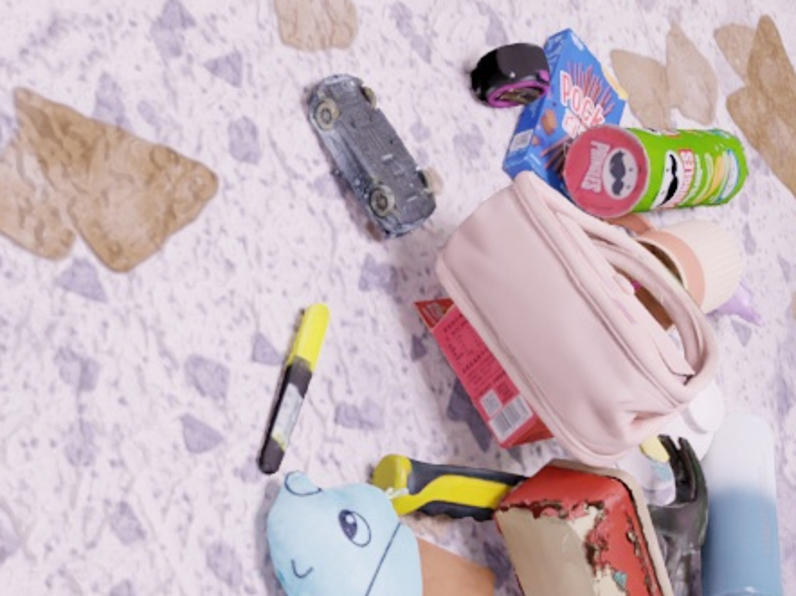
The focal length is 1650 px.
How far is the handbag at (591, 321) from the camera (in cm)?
116.8
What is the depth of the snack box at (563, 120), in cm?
133.6
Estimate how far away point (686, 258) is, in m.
1.308
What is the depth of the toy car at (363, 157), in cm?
113.9
